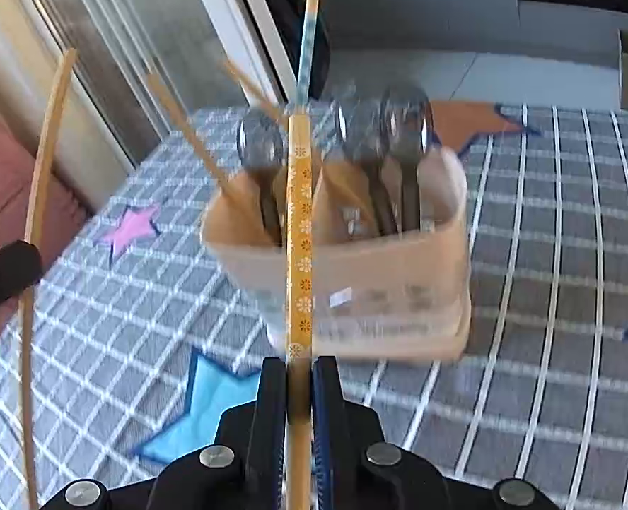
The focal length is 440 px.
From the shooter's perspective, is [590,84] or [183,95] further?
[590,84]

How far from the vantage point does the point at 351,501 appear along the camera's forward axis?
7.1cm

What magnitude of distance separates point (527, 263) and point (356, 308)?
0.536ft

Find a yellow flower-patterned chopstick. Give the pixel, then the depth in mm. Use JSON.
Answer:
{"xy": [297, 219], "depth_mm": 130}

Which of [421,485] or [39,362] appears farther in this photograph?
[39,362]

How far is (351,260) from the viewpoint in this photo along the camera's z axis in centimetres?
22.8

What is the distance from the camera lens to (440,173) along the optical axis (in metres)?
0.251

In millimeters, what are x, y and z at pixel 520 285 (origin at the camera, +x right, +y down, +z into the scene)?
(163, 24, 317)

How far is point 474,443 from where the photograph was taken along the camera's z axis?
24.9 cm

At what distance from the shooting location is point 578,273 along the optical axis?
0.305 meters

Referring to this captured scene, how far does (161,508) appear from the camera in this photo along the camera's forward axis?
61mm

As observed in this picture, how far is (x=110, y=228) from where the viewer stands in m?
0.569

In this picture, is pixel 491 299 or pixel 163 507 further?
pixel 491 299

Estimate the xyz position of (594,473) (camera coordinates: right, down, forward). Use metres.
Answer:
(0.177, 0.135, 0.205)

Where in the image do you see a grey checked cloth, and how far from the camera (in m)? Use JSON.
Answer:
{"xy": [553, 344], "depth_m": 0.275}

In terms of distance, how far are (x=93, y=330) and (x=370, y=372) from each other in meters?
0.310

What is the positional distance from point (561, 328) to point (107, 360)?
1.344 ft

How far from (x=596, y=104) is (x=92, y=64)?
1.663 metres

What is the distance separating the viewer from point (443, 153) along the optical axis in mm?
248
